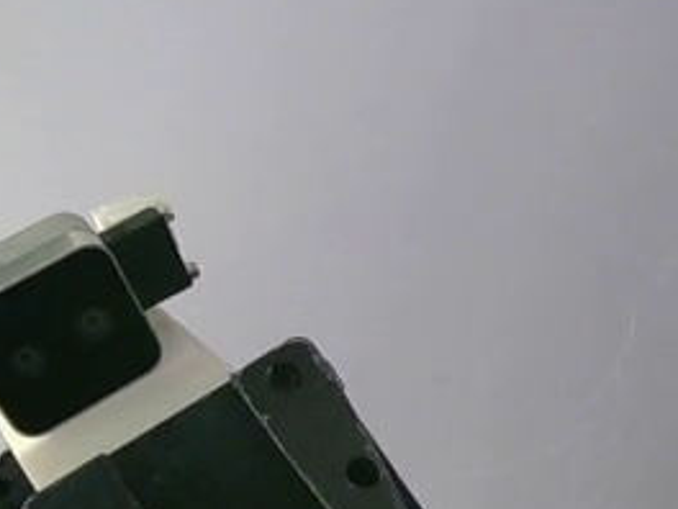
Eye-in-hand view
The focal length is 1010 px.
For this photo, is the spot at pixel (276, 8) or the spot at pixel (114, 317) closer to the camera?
The spot at pixel (114, 317)

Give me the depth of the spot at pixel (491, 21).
Roughly 70.4 cm

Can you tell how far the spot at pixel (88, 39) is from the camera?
Roughly 72.9 cm

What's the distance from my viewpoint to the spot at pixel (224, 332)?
Roughly 71.6 cm

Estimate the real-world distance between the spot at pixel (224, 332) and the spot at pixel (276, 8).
Roughly 22.4 cm

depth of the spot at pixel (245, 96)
Roughly 71.8 cm

